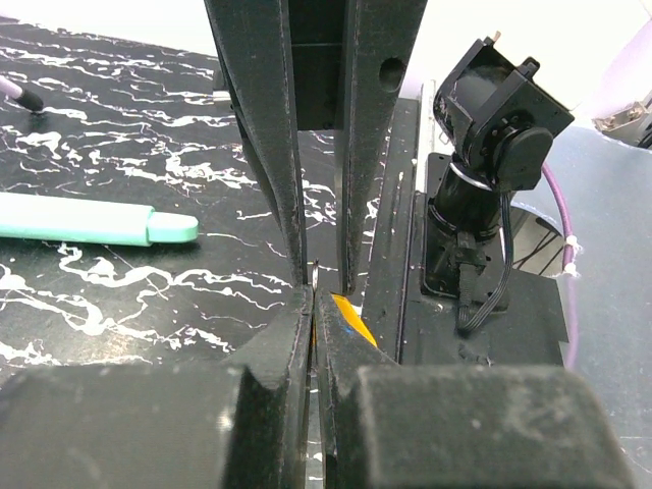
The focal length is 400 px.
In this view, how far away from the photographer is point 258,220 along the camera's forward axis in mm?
356

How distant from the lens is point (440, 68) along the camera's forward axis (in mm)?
566

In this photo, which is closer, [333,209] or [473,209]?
[473,209]

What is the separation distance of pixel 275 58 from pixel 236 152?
1.051 ft

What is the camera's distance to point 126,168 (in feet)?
1.268

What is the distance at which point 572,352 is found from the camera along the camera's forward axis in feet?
0.972

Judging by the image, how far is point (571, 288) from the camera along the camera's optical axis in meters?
0.340

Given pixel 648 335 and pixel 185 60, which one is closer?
pixel 648 335

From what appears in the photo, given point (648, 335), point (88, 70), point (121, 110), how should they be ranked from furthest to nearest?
point (88, 70) > point (121, 110) > point (648, 335)

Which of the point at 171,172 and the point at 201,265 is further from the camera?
the point at 171,172

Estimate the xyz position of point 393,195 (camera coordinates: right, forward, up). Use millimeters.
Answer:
(76, 405, 53)

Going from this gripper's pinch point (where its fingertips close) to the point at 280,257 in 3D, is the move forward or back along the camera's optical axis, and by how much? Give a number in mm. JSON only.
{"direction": "forward", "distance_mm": 181}

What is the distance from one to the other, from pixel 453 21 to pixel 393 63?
19.36 inches

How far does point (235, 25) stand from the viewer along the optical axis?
10.6 centimetres

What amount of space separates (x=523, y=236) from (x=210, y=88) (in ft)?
1.341

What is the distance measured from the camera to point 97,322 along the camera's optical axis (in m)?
0.273

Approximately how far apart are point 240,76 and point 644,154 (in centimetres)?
59.7

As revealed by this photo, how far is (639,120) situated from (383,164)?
0.376 metres

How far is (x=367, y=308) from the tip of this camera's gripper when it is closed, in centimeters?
16.6

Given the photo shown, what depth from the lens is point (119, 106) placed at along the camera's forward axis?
1.509 ft

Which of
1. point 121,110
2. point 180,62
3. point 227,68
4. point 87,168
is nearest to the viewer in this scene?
point 227,68

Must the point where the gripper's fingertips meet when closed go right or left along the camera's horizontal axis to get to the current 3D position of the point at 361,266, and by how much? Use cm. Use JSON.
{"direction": "right", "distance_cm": 3.7}

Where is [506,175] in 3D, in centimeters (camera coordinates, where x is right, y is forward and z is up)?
(13.7, 28.8, 5.2)

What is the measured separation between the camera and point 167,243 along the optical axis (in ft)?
1.074

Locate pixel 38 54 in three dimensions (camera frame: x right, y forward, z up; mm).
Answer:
(-375, 527, 258)

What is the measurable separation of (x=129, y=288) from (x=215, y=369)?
292 millimetres

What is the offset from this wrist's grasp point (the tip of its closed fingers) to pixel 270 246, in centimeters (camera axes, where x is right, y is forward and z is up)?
(-3.9, 18.8, 2.0)
